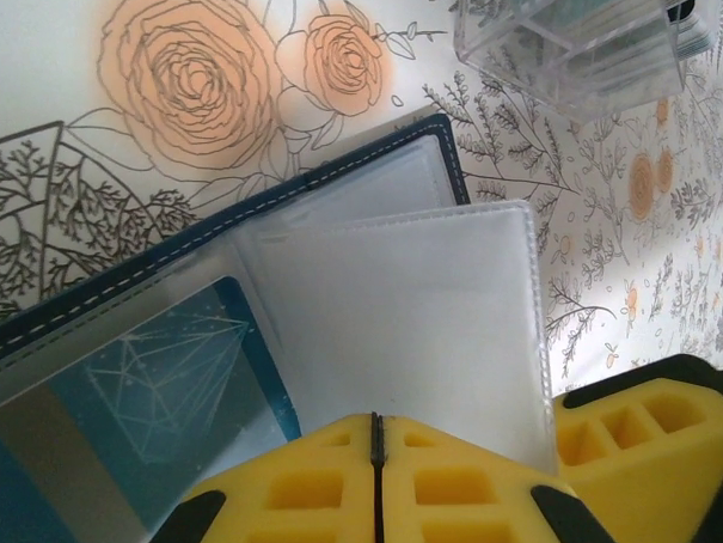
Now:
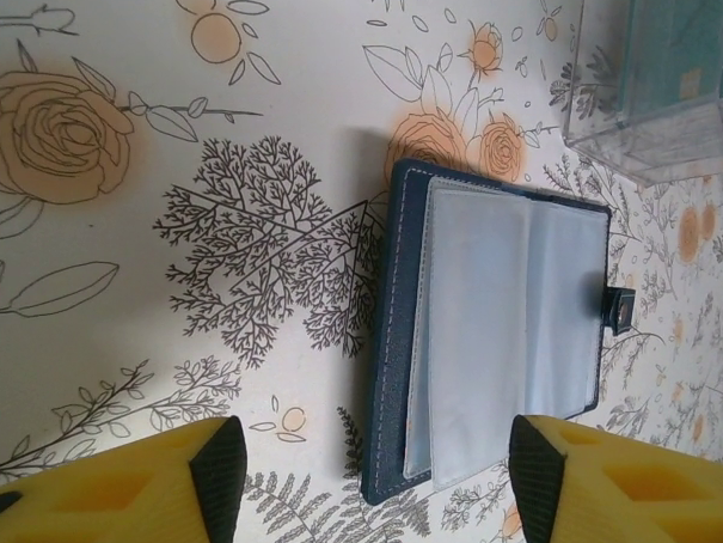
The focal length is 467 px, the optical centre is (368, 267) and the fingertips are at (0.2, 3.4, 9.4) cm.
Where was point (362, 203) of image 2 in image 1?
[55, 127]
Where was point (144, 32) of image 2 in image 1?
out of view
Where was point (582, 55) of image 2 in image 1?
out of view
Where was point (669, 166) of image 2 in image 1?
[606, 93]
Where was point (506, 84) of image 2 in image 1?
out of view
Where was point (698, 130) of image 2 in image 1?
[632, 30]
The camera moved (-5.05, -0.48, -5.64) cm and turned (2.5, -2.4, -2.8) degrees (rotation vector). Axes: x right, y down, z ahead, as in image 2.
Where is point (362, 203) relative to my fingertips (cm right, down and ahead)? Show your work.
In image 1: (55, 127)
Lens distortion: small
Corrected for the turn = (55, 127) rotated by (-2.5, 2.4, 2.8) degrees = (93, 138)
Shift in x = 93 − 362 = -269 px
Pixels from centre = 93 − 368 = -275 px
Depth = (focal length × move right − pixels from centre × move ahead) / shift = (467 × (-5.05) − (-275) × (-5.64)) / (-269) = (-2358.35 − 1551) / (-269) = -3909.35 / (-269) = 14.5 cm
Right of the camera = (x − centre x) × depth / focal length = (362 − 368) × 14.5 / 467 = -0.2 cm
Down from the camera = (y − centre y) × depth / focal length = (203 − 267) × 14.5 / 467 = -2.0 cm
Offset = (right, down, depth) − fingertips = (-0.2, -2.0, 14.5) − (0.2, 3.4, 9.4) = (-0.4, -5.4, 5.1) cm
Between the fingers? no
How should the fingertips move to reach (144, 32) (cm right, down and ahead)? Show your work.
In image 1: out of view, so can't triangulate
Depth ≈ 10.2 cm
Right of the camera = (x − centre x) × depth / focal length = (144 − 368) × 10.2 / 467 = -4.9 cm
Down from the camera = (y − centre y) × depth / focal length = (32 − 267) × 10.2 / 467 = -5.1 cm
Offset = (right, down, depth) − fingertips = (-4.9, -5.1, 10.2) − (0.2, 3.4, 9.4) = (-5.1, -8.5, 0.8) cm
Between the fingers? no
